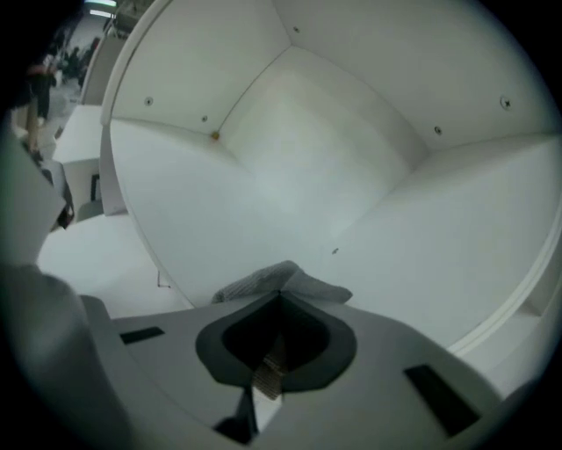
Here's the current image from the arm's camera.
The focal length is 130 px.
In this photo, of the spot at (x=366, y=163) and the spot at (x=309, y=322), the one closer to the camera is the spot at (x=309, y=322).
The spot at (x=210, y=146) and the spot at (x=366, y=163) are 31.7 cm apart.
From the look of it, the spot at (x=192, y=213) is 12.8 cm from the camera.
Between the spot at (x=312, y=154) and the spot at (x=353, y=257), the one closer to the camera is the spot at (x=353, y=257).
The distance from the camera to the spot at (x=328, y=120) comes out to 20.4 cm.
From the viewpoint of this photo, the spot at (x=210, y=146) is 24.3 cm away.
